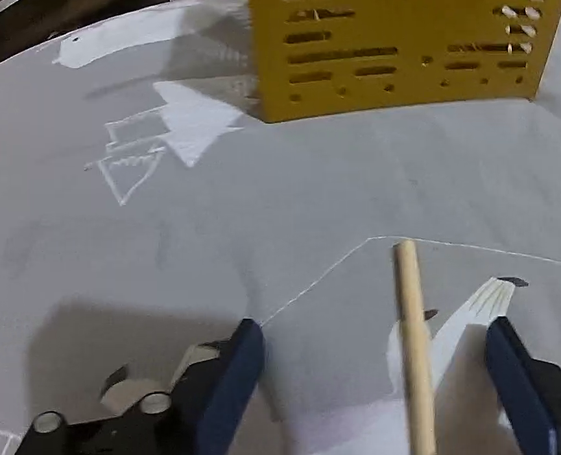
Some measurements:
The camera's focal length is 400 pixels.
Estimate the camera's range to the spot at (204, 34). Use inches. 9.7 in
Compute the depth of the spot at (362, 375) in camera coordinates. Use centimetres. 11.3 cm
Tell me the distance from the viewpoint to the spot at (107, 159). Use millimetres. 186 mm
